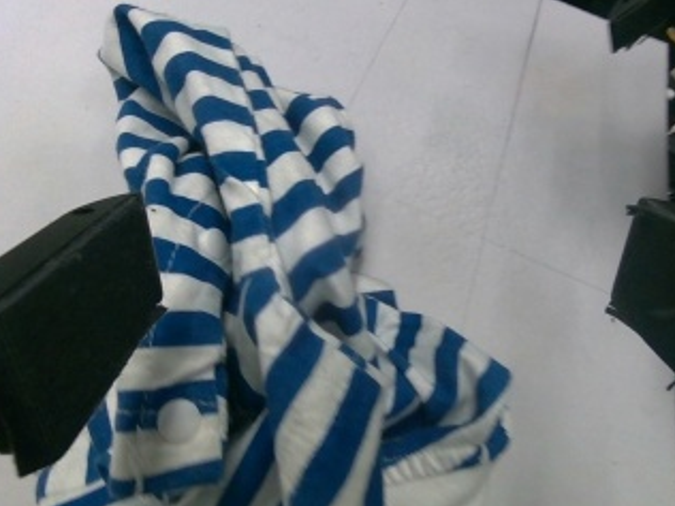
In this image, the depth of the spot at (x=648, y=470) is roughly nineteen centimetres.
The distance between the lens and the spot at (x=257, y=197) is twelve centimetres.
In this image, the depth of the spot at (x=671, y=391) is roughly twenty-one centimetres.
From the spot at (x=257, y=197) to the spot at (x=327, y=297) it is three centimetres.
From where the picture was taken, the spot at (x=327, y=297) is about thirteen centimetres away.
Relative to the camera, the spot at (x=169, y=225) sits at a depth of twelve centimetres.
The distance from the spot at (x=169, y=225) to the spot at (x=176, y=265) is one centimetre.
